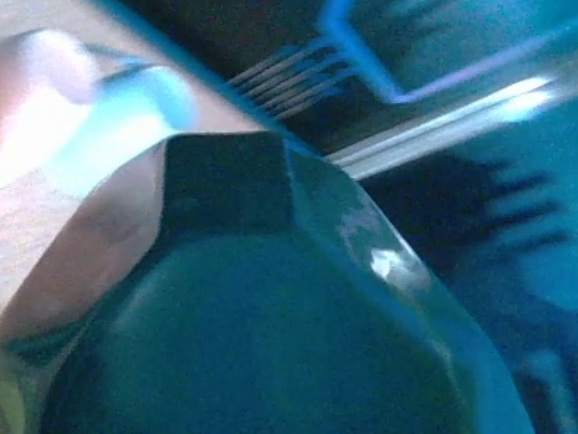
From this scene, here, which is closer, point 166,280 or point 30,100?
point 166,280

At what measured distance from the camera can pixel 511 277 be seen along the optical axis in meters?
0.795

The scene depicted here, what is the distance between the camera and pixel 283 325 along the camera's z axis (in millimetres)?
62

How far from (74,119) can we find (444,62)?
57.7 centimetres

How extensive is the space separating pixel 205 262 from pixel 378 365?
2.2 centimetres

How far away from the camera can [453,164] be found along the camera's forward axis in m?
0.888

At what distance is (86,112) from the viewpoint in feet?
1.140

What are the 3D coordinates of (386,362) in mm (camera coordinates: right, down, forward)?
(10, 16, 61)

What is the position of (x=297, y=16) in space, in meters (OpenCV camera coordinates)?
(0.008, -0.228, 0.676)

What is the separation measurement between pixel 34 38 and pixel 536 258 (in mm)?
678

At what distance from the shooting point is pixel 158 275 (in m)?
0.063

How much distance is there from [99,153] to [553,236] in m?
0.611

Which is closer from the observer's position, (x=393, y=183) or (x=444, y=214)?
(x=444, y=214)

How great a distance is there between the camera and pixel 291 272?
66 millimetres

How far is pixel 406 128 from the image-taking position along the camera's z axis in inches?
35.72

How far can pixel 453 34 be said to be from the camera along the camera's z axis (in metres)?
0.744

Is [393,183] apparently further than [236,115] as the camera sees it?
Yes

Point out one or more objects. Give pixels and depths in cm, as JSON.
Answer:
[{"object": "glossy dark green ceramic mug", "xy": [244, 393], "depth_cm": 5.7}]
